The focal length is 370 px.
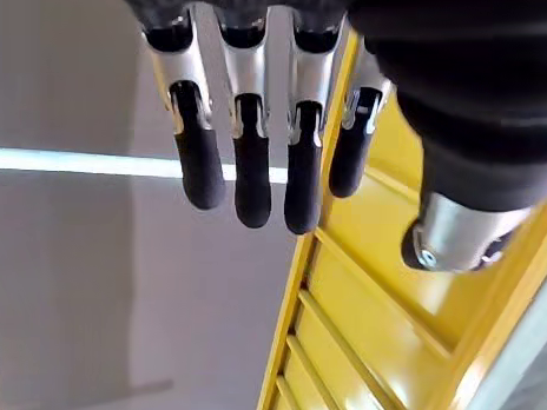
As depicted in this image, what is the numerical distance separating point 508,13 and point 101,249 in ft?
2.736

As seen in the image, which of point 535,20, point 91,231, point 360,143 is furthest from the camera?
point 91,231

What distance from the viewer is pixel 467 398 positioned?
239 mm

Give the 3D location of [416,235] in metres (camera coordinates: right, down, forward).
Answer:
(0.037, 0.008, 0.095)

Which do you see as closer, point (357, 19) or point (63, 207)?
point (357, 19)

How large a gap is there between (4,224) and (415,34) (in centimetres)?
81.2

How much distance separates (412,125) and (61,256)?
824 millimetres

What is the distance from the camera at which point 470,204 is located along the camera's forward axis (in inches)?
2.89

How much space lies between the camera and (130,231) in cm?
78.4

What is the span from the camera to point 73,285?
0.781 meters

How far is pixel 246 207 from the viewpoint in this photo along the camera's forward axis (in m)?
0.147

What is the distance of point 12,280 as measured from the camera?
0.726 meters

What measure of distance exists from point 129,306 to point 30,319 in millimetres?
196

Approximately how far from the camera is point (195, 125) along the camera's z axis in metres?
0.128

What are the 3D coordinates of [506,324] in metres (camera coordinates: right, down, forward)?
(0.122, 0.063, 0.190)

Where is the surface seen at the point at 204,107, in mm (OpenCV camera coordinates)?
(-24, -33, 128)

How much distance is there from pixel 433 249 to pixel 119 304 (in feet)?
2.901

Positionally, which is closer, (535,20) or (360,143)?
(535,20)

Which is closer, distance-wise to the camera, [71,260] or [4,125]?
[4,125]

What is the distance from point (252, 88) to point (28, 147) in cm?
67.1

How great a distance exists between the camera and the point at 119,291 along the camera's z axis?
2.738 ft

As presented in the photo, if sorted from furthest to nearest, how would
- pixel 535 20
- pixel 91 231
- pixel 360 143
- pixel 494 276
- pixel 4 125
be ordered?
pixel 91 231 > pixel 4 125 > pixel 494 276 > pixel 360 143 > pixel 535 20

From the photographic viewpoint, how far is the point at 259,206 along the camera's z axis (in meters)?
0.148
